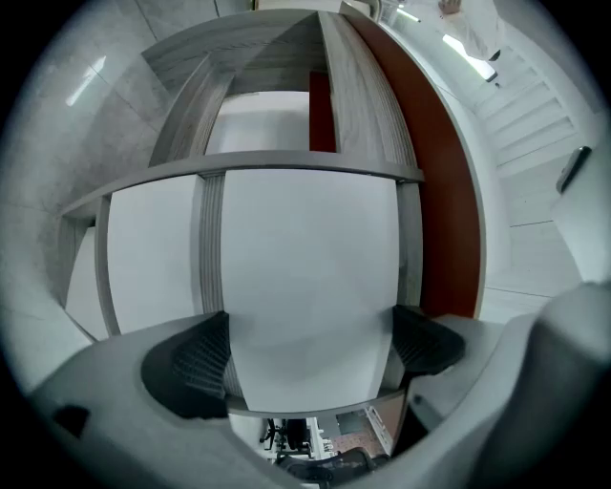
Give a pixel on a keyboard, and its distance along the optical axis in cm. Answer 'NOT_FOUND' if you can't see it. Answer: NOT_FOUND
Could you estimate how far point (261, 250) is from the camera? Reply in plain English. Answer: Maybe 8.3cm.
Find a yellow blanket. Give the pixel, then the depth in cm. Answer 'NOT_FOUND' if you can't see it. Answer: NOT_FOUND
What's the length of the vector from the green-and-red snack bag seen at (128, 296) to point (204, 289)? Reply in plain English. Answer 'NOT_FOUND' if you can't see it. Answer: NOT_FOUND
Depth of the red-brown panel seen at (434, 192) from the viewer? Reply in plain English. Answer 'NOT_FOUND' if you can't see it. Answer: About 8.7cm from the camera.
